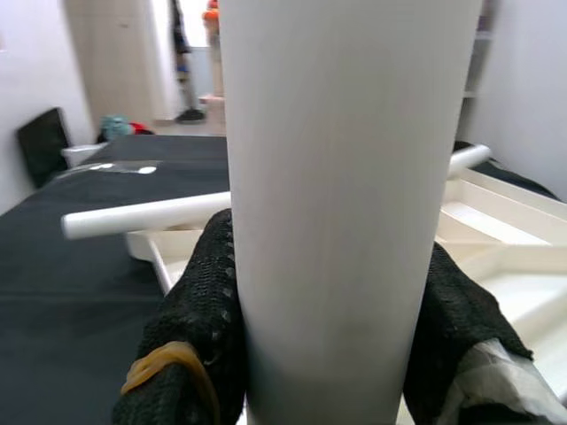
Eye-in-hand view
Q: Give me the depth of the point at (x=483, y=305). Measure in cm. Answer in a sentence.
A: From the lens, the point at (x=483, y=305) is about 6.2cm away.
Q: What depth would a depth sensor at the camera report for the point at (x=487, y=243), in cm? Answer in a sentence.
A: The distance from the camera to the point at (x=487, y=243) is 33.2cm.
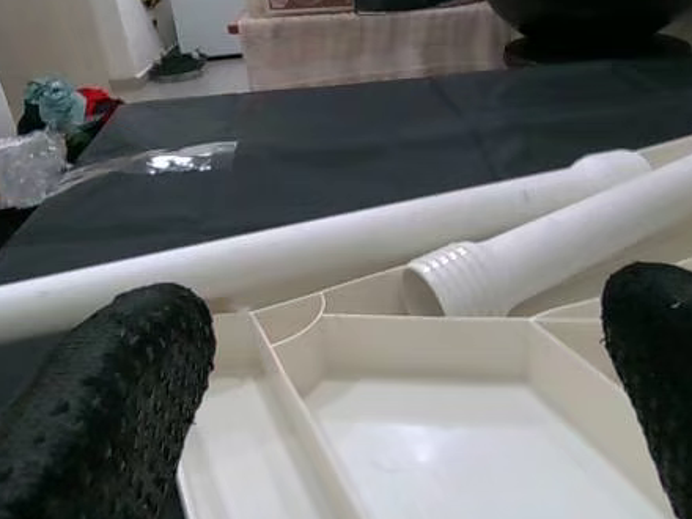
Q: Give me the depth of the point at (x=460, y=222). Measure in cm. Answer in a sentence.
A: From the lens, the point at (x=460, y=222) is about 33.0cm away.
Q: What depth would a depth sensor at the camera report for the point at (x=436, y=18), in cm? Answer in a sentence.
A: The distance from the camera to the point at (x=436, y=18) is 111.5cm.
